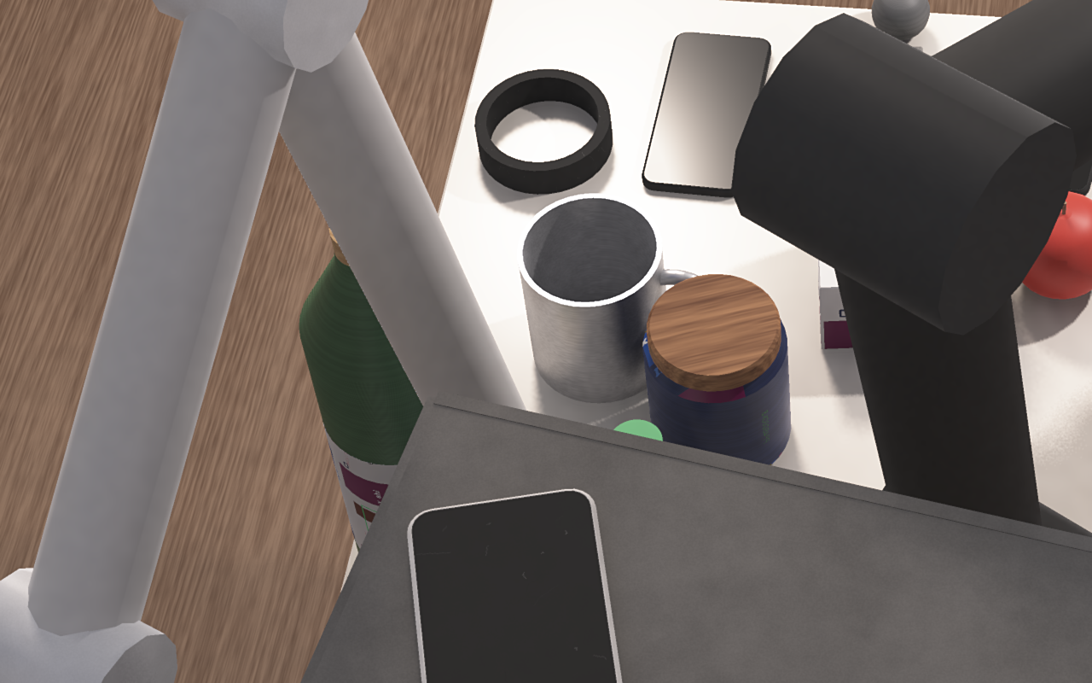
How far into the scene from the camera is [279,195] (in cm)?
285.7

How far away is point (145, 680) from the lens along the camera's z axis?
114.2cm

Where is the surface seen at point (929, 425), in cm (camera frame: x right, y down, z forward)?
(17.6, 3.9, 130.1)

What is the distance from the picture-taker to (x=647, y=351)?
1.690 m

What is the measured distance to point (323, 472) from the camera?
2643 millimetres

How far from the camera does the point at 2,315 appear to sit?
2.796 metres

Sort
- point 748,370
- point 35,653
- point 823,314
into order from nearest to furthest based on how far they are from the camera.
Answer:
1. point 35,653
2. point 748,370
3. point 823,314

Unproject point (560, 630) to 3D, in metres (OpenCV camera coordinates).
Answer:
(0.006, 0.111, 1.088)

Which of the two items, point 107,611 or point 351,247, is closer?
point 107,611

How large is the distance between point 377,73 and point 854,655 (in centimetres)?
193.3

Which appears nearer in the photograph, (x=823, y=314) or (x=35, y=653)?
(x=35, y=653)

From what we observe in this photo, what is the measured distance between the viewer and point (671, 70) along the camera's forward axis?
6.364 ft

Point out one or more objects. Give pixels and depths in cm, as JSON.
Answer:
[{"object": "mug", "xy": [592, 269], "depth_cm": 181.4}]

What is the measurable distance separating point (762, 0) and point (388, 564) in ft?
6.264

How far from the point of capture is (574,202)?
5.775ft

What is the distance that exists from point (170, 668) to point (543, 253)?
0.667m

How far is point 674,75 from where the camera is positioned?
1.937 metres

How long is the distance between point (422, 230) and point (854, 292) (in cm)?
19.6
